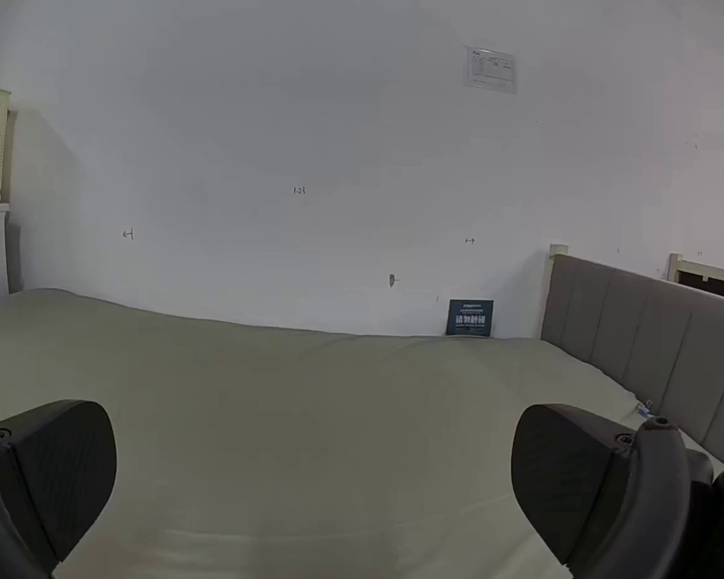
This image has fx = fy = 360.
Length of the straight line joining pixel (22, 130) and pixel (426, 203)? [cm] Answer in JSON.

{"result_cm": 172.7}

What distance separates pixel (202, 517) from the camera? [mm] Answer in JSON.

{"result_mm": 392}

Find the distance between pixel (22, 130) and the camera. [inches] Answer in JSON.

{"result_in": 37.2}

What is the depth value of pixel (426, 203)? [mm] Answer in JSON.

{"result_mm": 1181}

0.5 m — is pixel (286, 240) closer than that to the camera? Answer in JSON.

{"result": false}

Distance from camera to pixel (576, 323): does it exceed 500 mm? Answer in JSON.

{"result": true}

